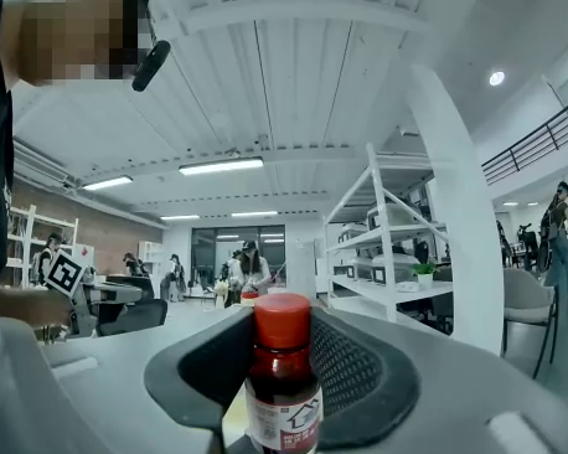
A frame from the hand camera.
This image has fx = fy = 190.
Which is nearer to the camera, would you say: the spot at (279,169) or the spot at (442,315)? the spot at (442,315)
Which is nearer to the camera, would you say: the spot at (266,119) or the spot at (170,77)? the spot at (170,77)
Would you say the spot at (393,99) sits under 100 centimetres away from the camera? no
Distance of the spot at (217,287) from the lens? about 163 centimetres
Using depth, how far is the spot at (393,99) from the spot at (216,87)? about 175 centimetres
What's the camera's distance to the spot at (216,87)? about 149 centimetres
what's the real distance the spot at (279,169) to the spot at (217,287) about 232 centimetres
